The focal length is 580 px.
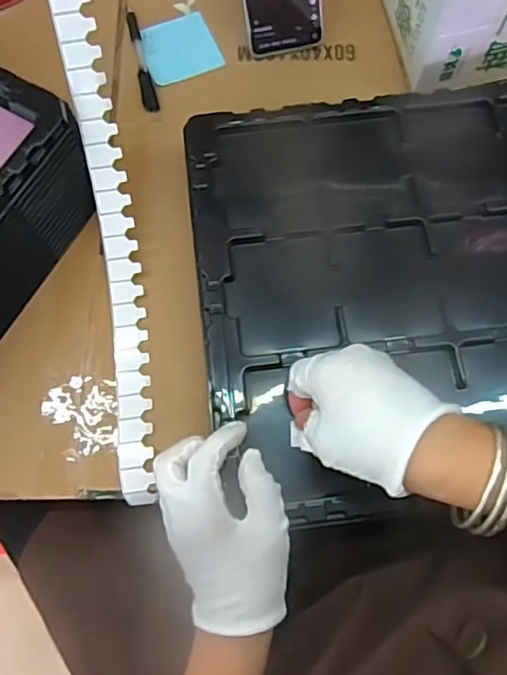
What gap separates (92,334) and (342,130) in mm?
283

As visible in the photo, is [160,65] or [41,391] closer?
[41,391]

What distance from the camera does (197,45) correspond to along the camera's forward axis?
588mm

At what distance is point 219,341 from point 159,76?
1.007 ft

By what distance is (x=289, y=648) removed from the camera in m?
0.402

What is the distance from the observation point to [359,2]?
59.5 cm

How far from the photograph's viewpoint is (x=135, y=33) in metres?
0.587

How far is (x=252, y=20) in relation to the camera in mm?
558

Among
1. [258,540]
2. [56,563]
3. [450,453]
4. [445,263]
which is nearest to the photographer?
[450,453]

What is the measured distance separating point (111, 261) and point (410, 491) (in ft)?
1.020

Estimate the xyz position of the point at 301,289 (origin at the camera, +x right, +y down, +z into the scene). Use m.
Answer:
(0.039, -0.039, 0.468)

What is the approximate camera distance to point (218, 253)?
1.533ft

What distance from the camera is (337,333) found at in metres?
0.456

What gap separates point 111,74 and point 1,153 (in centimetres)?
21.5

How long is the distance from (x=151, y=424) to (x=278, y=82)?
36.3 centimetres

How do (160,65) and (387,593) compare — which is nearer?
(387,593)

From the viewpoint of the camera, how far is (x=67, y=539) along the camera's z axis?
0.539m

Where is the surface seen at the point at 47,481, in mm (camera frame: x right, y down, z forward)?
(-170, 118, 492)

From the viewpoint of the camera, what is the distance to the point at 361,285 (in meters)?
0.465

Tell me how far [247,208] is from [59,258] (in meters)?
0.185

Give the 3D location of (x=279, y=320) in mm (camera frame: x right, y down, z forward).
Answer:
(20, -14, 462)

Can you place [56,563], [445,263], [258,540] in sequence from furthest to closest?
1. [56,563]
2. [445,263]
3. [258,540]
